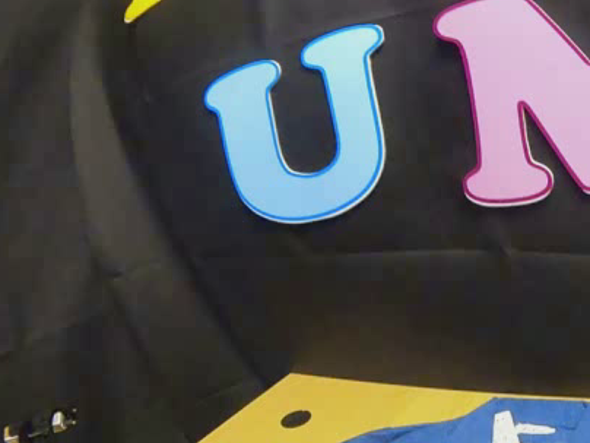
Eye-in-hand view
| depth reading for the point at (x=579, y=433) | 43 cm |
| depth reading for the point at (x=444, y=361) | 66 cm |
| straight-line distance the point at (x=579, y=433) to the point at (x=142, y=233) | 90 cm |
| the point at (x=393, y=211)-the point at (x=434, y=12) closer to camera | the point at (x=434, y=12) |
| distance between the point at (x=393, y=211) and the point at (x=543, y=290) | 24 cm |
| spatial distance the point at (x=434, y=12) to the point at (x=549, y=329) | 51 cm |
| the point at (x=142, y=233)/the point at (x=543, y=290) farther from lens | the point at (x=142, y=233) |
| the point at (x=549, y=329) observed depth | 53 cm |
